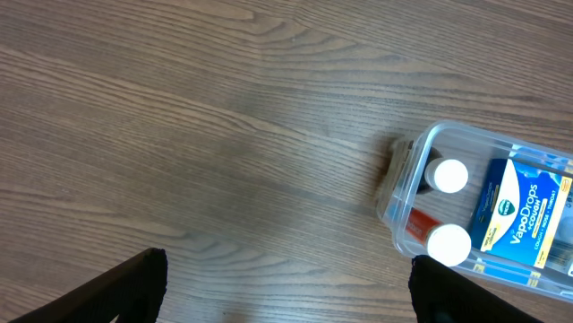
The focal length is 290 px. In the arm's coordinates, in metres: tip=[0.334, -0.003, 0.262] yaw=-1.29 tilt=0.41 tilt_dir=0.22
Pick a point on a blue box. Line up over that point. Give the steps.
Blue box: pixel (525, 215)
Spot straight below the gripper: (280, 178)
Offset right in the picture ~ 0.286 m
Offset up in the picture ~ -0.036 m
Picture right, in the arm's axes = (cos(yaw), sin(yaw)) = (cos(-1.29), sin(-1.29)) = (0.277, -0.961)
Picture up, in the arm's axes = (-sin(yaw), cos(yaw)) = (0.961, 0.277)
Move = offset right * picture right + offset up * picture up = 0.286 * (0.277, -0.961) + (-0.036) * (0.961, 0.277) = (0.045, -0.285) m
Goal = tip + move = (0.334, -0.003) + (0.045, -0.285) = (0.379, -0.288) m
Length of the move = sqrt(0.045**2 + (-0.285)**2) = 0.289 m
Already lined up (within 0.02 m)? 0.289 >= 0.02, so no
